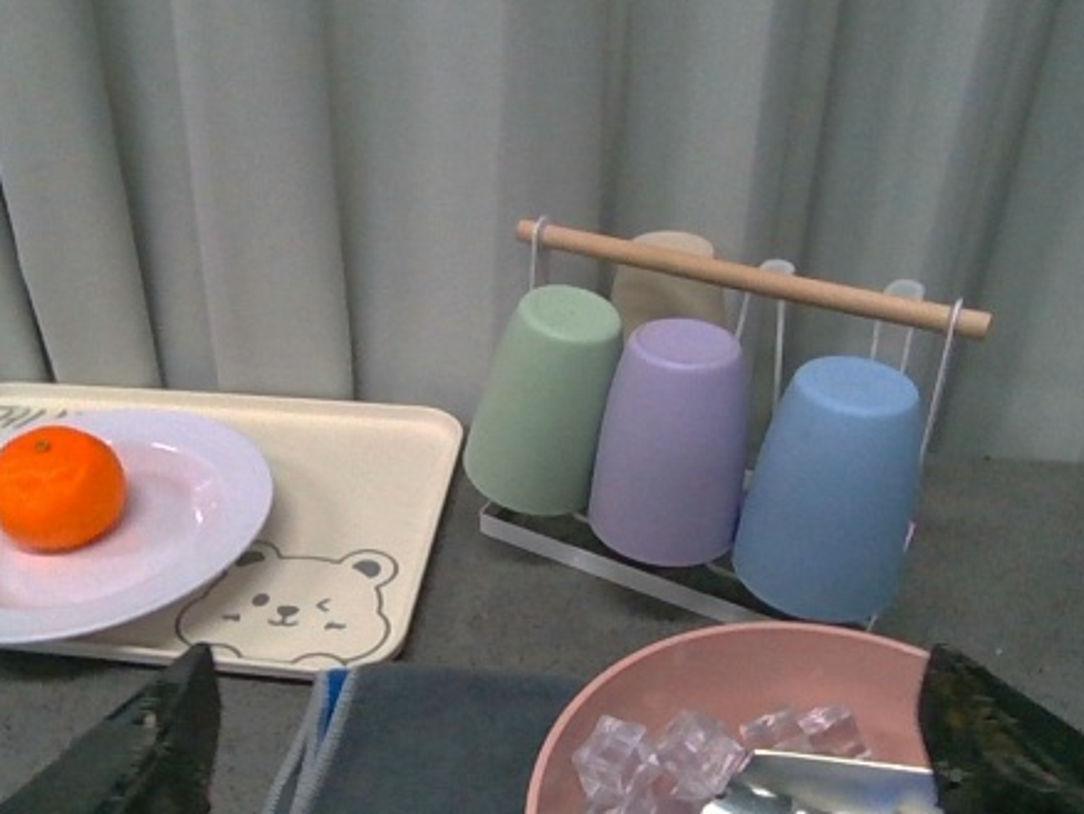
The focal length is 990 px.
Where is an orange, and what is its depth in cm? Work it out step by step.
Location: (58, 481)
Opposite edges: (56, 426), (56, 550)
Size in pixels = 550 - 426 = 124 px
Real size ≈ 7.3 cm
Depth = focal length × real size / size in pixels = 990 × 7.3 / 124 = 58.3 cm
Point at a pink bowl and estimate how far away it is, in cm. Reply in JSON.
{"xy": [741, 671], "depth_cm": 38.1}
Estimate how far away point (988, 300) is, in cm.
67.1
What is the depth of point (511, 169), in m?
0.611
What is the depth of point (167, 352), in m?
0.742
